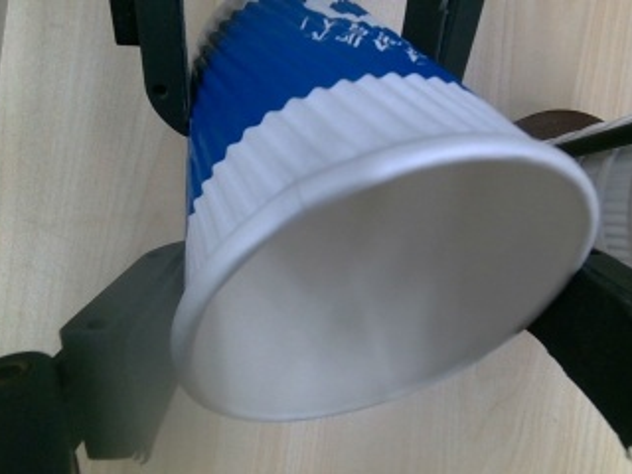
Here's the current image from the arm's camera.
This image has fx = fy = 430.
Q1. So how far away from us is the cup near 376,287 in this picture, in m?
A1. roughly 0.100 meters

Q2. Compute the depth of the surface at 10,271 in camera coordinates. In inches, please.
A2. roughly 7.1 inches

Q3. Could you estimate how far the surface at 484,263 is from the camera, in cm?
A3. roughly 8.5 centimeters

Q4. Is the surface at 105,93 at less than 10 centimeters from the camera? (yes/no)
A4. no

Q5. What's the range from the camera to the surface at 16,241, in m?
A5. roughly 0.180 meters

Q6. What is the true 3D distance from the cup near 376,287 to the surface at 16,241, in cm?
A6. roughly 16.0 centimeters

